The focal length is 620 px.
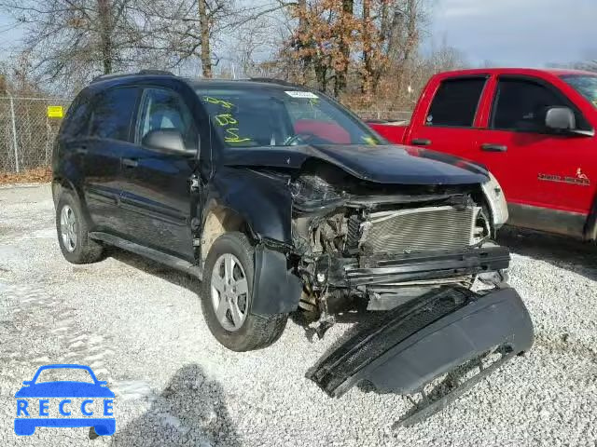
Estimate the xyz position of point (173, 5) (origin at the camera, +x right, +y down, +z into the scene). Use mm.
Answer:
(-3796, -6669, 18828)

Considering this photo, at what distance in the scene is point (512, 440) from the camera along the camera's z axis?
3.07 meters

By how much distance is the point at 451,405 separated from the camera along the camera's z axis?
135 inches

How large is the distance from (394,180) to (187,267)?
6.12 feet

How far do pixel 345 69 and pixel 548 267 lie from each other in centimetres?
1653

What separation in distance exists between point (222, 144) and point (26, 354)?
75.4 inches

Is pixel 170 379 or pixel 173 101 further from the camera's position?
pixel 173 101

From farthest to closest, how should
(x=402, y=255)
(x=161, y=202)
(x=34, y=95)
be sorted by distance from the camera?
(x=34, y=95), (x=161, y=202), (x=402, y=255)

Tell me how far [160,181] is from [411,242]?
6.79ft

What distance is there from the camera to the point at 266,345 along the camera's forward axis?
3.97m

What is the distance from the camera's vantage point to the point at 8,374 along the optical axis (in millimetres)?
3773

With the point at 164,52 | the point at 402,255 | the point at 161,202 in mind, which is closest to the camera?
the point at 402,255

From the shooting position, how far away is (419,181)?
357 centimetres

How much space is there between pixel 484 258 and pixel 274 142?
1.74 meters

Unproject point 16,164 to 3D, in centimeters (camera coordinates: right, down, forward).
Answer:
(-662, -139, 1449)

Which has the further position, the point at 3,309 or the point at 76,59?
the point at 76,59

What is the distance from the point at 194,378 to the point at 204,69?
1596 centimetres

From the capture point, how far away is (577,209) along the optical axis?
224 inches

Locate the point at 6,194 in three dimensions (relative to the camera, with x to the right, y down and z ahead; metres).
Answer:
(-5.86, -0.59, 12.37)

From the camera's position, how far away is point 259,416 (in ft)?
10.9

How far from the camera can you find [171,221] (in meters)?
4.74

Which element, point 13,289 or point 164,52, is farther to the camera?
point 164,52

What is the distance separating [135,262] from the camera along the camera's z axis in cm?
648
